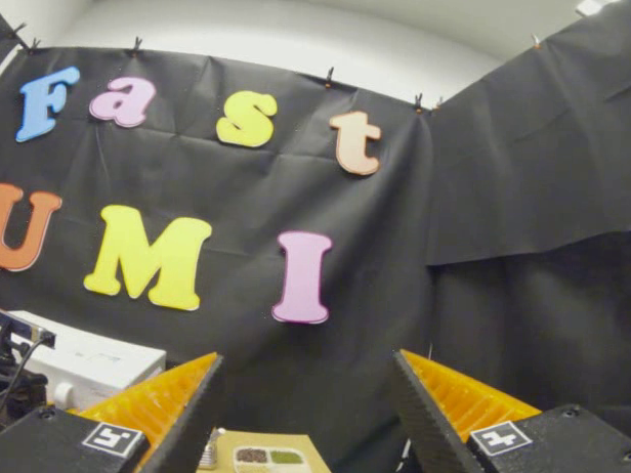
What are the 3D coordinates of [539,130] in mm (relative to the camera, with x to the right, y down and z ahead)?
(663, -343, 755)

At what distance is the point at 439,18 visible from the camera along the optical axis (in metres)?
1.872

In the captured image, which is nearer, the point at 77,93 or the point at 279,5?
the point at 77,93

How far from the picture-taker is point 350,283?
3.394 feet

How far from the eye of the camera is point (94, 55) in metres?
0.887

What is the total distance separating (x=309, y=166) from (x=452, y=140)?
0.560 meters

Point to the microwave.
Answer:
[87, 364]

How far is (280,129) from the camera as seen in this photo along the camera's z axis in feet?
3.658

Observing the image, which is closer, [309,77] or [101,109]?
[101,109]

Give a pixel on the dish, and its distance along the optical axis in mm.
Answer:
(272, 464), 551 mm

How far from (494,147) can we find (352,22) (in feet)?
5.529

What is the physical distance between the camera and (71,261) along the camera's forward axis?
76.4cm

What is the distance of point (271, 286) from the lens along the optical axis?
94.6 centimetres

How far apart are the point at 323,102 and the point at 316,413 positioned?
1266 millimetres

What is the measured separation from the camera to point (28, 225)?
718 millimetres

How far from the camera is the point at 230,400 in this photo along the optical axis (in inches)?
32.83

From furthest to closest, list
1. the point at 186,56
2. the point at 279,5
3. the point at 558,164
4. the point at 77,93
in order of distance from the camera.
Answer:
the point at 279,5
the point at 186,56
the point at 77,93
the point at 558,164

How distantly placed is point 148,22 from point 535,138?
217.8 centimetres

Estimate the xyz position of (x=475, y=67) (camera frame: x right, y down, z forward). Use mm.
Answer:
(1271, -1473, 2019)
